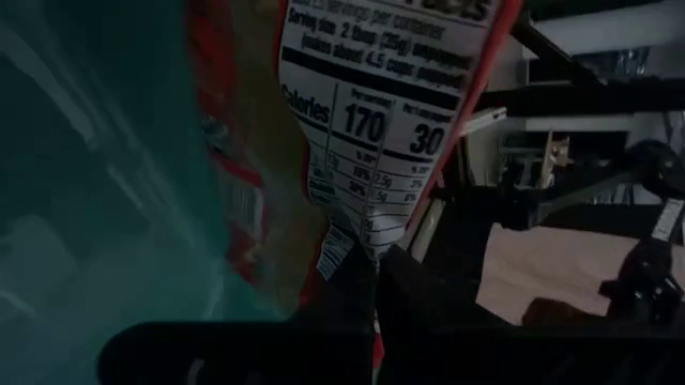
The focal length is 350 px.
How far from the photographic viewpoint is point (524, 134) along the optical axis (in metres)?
5.829

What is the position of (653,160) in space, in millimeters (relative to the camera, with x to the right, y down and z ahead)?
(573, -65, 636)

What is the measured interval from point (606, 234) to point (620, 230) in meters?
0.093

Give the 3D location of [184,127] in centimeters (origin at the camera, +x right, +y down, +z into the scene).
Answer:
(-9.6, -4.1, 20.7)

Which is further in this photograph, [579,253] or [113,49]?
[579,253]

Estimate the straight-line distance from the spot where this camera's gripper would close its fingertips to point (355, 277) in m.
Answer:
0.035

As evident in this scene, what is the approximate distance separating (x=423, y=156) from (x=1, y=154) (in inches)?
6.79

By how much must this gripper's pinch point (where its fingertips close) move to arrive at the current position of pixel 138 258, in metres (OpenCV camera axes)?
(-0.127, 0.016, 0.085)

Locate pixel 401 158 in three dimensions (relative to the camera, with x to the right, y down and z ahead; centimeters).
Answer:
(1.3, -0.9, 8.2)

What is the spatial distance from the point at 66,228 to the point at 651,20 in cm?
526.3

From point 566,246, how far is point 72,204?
3.010 meters

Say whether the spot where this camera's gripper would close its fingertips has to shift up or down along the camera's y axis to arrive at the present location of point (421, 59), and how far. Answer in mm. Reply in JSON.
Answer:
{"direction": "up", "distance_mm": 47}

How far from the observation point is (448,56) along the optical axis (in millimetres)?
69

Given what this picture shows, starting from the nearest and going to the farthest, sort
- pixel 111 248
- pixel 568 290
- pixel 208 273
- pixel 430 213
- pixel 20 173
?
pixel 20 173 < pixel 111 248 < pixel 208 273 < pixel 568 290 < pixel 430 213

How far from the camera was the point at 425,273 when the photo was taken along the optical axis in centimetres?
7.9

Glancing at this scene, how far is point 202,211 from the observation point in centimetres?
22.3

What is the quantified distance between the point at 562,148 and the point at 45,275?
599.4 centimetres

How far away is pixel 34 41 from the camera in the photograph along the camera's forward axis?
148 mm

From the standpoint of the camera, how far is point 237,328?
0.035m

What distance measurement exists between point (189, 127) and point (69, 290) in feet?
0.345

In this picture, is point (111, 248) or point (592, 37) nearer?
point (111, 248)

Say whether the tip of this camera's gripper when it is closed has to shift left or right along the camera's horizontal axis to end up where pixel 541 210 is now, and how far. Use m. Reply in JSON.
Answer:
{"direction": "right", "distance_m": 0.380}

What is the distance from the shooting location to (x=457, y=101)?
7.3 centimetres

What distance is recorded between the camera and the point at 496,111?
57.6 centimetres

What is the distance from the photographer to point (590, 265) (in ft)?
7.826

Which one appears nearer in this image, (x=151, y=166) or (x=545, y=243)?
(x=151, y=166)

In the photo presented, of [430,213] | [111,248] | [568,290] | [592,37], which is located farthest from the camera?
[592,37]
